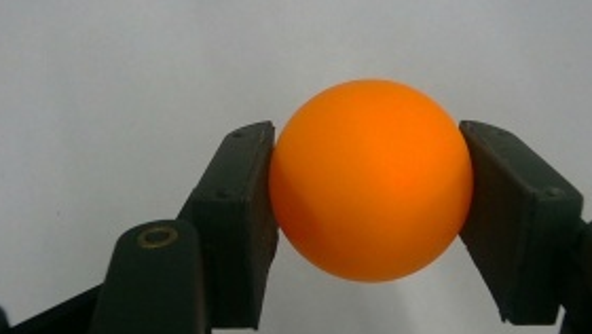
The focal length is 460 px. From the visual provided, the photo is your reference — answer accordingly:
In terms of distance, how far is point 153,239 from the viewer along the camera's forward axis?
0.077 metres

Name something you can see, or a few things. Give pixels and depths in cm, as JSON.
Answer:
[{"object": "orange ball", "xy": [371, 178], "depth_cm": 8.6}]

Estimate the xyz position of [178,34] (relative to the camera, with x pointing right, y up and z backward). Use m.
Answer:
(-0.050, 0.057, -0.203)

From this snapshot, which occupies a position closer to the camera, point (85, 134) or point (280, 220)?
point (280, 220)

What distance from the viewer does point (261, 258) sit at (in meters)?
0.086

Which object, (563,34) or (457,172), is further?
(563,34)

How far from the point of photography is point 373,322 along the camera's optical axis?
17.0cm

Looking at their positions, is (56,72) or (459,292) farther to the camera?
(56,72)

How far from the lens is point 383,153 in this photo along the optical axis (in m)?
0.086

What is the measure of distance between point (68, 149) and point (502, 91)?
180 mm

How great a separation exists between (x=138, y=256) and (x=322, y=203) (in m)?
0.034

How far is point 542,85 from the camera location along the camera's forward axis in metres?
0.181

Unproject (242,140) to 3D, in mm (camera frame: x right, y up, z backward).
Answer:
(-12, 6, -102)

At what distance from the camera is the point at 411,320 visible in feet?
0.552

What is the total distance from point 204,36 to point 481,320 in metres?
0.161

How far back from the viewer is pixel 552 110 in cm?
17.9

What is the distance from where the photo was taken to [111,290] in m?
0.064

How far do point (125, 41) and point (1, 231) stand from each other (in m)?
0.093
